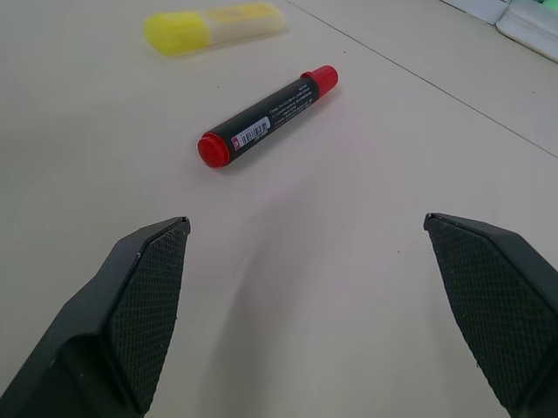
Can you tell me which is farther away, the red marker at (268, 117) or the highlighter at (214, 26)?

the highlighter

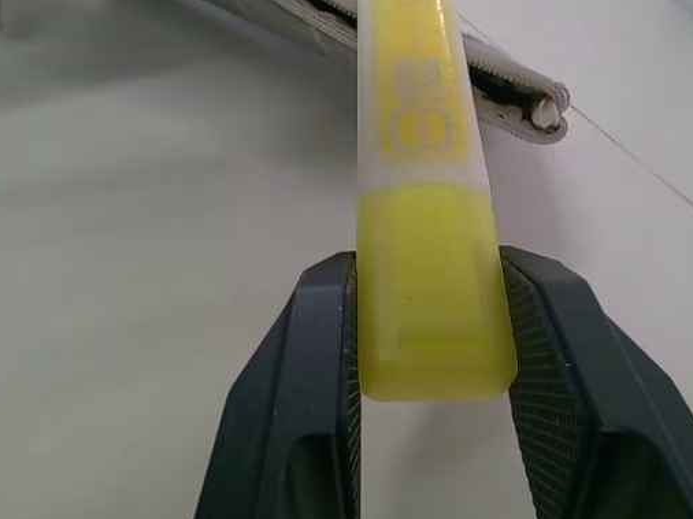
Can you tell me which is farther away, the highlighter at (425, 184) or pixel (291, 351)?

the highlighter at (425, 184)

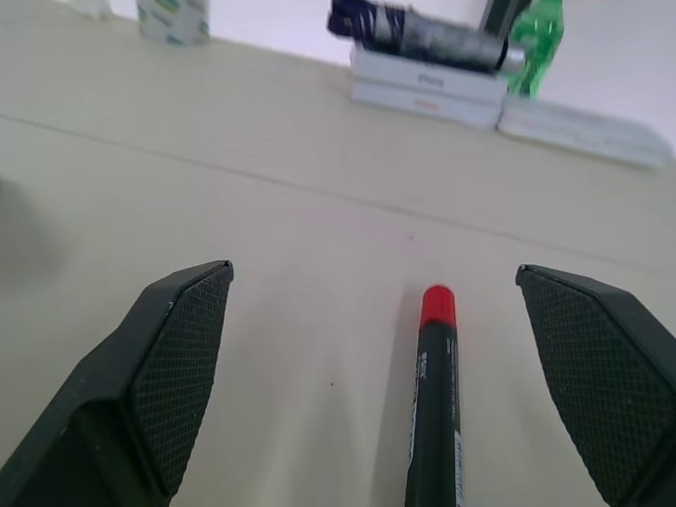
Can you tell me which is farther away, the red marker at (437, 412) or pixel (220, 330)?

the red marker at (437, 412)

